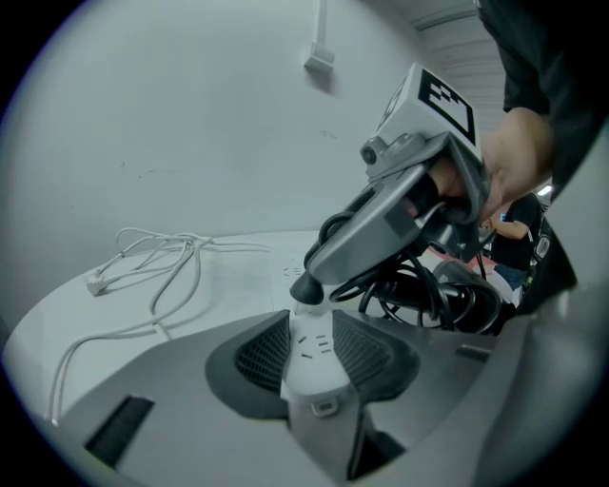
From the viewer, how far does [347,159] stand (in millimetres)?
455

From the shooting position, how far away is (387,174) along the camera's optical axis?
4.47 inches

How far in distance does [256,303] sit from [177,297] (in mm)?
114

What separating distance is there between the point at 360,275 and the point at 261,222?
1.163 feet

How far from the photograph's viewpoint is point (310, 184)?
16.89 inches

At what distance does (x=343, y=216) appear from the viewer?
0.381ft

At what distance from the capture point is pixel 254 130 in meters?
0.31

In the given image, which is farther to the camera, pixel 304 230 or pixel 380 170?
pixel 304 230

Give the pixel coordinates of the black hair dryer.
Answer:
[477,300]

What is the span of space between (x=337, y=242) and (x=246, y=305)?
138mm

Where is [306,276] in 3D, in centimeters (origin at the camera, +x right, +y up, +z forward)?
(0.1, -3.0, 12.1)

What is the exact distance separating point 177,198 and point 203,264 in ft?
0.68

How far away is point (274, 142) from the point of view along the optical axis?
34.1cm

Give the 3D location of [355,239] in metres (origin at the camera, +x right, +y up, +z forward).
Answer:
(0.034, 0.002, 0.095)

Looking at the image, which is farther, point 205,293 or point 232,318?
point 205,293

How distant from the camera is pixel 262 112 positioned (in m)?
0.30

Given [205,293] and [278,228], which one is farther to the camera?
[278,228]

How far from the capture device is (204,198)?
1.026ft
